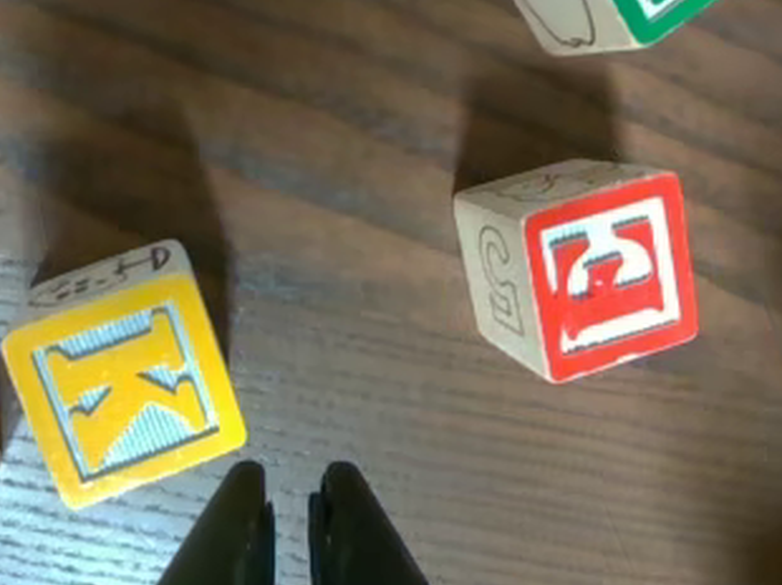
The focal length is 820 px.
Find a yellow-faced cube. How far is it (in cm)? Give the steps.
Pixel: (114, 359)
Opposite edges: (25, 409), (214, 338)
Size in the image = √((214 − 25)² + (409 − 338)²) = 202 px
Physical size ≈ 3.0 cm
Depth = focal length × physical size ÷ size in the image = 820 × 3.0 ÷ 202 = 12.2 cm
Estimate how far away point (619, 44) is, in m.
0.136
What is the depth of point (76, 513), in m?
0.157
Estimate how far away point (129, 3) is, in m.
0.145
